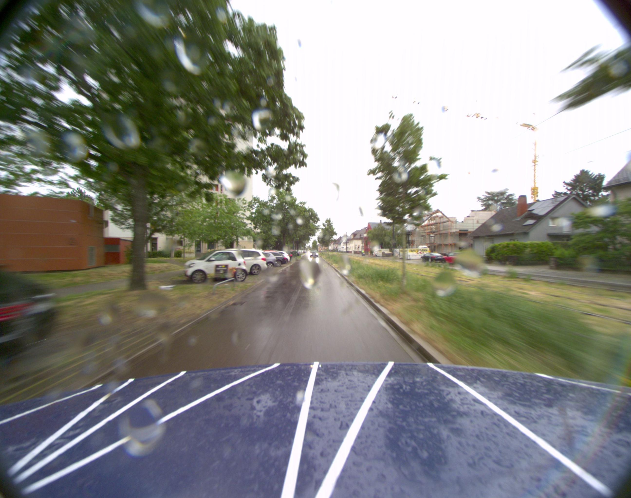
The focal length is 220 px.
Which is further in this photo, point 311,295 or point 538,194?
point 538,194

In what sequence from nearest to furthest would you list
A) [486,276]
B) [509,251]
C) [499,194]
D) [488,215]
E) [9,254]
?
[9,254] < [486,276] < [509,251] < [488,215] < [499,194]

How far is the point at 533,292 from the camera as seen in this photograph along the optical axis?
9.11 meters

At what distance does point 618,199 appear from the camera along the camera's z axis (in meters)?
17.9

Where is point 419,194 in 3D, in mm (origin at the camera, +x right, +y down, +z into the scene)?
(3091, -1720, 6685)

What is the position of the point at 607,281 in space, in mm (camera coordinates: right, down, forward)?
(16424, 1696, 12535)

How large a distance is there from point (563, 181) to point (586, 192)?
265 inches

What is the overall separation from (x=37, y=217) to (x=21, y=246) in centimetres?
138

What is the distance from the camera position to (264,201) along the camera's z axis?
33567mm

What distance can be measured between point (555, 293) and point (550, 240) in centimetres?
2394

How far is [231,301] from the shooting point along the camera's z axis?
7.46 m

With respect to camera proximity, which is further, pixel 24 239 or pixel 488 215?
pixel 488 215

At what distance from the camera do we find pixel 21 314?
2.72 m

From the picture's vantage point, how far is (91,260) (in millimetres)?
11904

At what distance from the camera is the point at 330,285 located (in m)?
10.9

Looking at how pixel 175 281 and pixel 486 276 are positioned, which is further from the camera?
pixel 486 276

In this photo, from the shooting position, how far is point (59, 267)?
33.9 feet

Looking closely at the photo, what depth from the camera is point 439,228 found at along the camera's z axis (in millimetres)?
43907

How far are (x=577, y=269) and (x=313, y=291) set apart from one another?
21.0m

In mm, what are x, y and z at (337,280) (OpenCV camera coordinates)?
(1177, 1599, 12405)

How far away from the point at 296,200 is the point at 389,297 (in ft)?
81.3

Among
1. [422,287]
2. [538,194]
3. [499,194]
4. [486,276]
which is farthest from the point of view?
[499,194]

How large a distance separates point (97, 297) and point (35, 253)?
6887 millimetres
